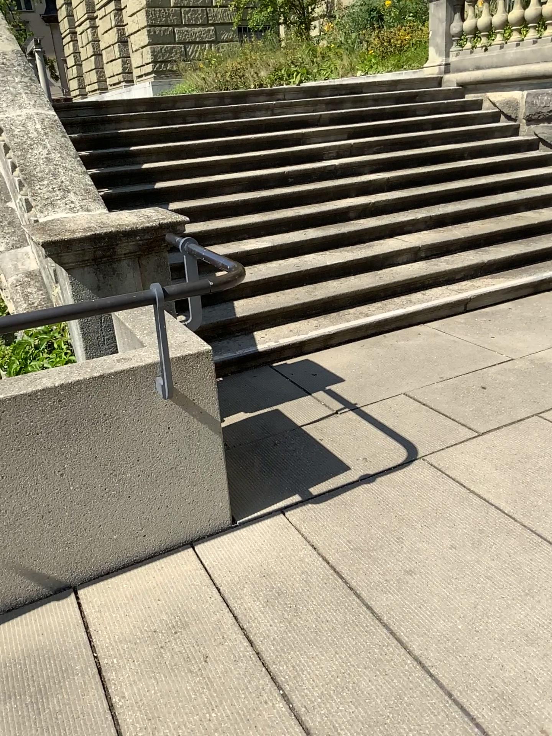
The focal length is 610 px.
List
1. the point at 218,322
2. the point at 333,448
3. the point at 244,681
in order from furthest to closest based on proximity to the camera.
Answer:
1. the point at 218,322
2. the point at 333,448
3. the point at 244,681

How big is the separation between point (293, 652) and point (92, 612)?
0.71 metres

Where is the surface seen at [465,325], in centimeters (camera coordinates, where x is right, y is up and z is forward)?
(142, 26, 453)

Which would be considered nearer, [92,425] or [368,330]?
[92,425]

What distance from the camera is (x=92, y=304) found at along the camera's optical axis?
181 centimetres

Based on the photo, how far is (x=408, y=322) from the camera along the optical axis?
184 inches

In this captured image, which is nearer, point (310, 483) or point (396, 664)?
point (396, 664)

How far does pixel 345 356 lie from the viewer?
4113mm

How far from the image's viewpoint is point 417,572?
215 centimetres

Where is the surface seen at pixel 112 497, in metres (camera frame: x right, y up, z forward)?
(-0.58, -0.49, 2.19)

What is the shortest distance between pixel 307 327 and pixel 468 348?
115cm

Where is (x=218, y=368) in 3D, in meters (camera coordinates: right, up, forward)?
(-0.37, -0.05, 3.97)

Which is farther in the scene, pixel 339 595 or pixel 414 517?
pixel 414 517

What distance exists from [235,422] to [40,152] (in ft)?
6.19

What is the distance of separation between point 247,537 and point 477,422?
1396 millimetres

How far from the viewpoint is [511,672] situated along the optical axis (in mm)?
1743

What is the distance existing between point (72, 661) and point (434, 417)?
2075 mm

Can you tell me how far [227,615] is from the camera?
2.03 metres

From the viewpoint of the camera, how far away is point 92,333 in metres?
2.96

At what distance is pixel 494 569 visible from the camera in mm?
2131

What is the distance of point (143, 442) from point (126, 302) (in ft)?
1.80

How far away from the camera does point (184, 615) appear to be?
2.04 metres

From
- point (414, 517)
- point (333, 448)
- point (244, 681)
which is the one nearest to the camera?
point (244, 681)
